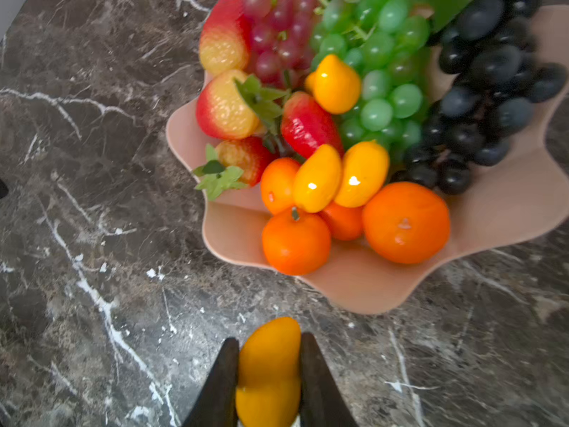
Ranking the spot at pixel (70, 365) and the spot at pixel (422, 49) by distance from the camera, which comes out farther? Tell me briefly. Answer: the spot at pixel (70, 365)
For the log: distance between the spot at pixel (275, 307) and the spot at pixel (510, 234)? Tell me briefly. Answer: About 6.2 inches, straight-line.
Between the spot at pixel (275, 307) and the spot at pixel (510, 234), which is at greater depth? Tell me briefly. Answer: The spot at pixel (275, 307), it's more distant.
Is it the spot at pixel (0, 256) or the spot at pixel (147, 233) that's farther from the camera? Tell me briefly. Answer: That would be the spot at pixel (0, 256).
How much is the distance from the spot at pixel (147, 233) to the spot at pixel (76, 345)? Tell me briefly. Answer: Straight line: 5.2 inches.
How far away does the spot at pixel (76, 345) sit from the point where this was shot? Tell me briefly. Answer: The spot at pixel (76, 345) sits about 9.4 inches away.
